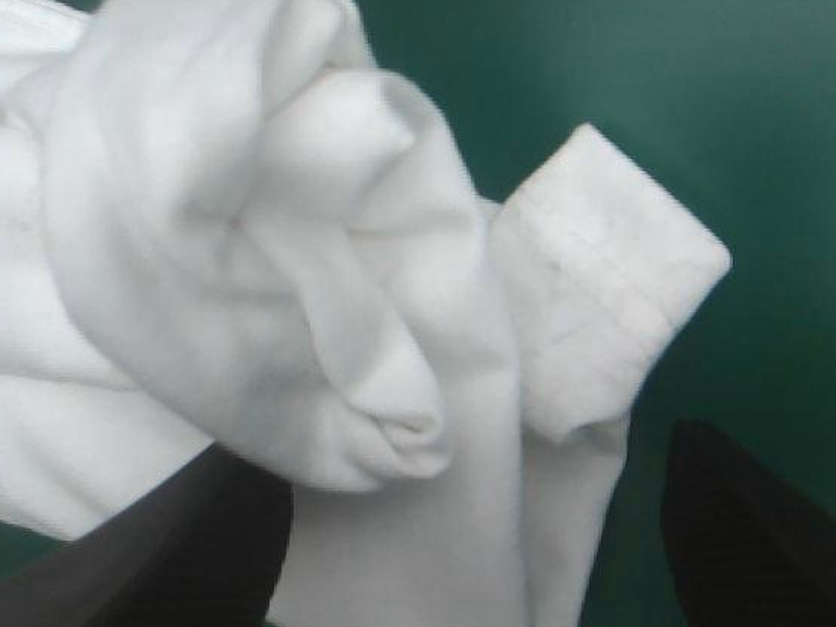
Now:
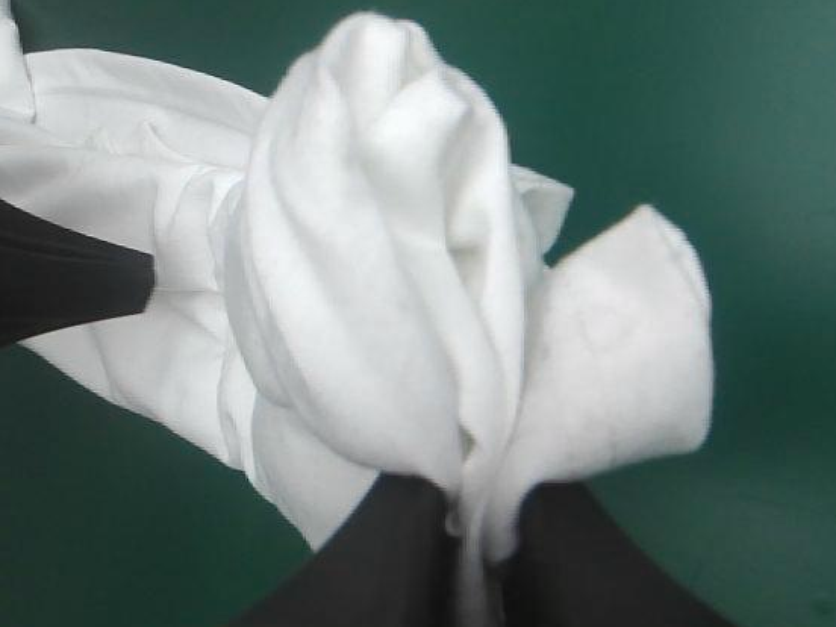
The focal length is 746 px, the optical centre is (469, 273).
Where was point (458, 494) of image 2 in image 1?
moved
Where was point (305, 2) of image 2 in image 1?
out of view
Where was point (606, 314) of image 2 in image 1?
moved
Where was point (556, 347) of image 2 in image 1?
moved
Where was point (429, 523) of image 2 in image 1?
on the gripper
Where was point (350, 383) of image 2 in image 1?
moved
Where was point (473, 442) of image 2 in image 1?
moved
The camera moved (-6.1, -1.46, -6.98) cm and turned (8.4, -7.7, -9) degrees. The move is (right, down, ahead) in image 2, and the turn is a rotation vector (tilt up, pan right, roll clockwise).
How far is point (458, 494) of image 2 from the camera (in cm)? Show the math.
Match in image 1: it moved, so can't triangulate
Depth by eye ≈ 9.0 cm
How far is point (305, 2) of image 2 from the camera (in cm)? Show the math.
Match in image 1: out of view, so can't triangulate
Depth by eye ≈ 29.2 cm
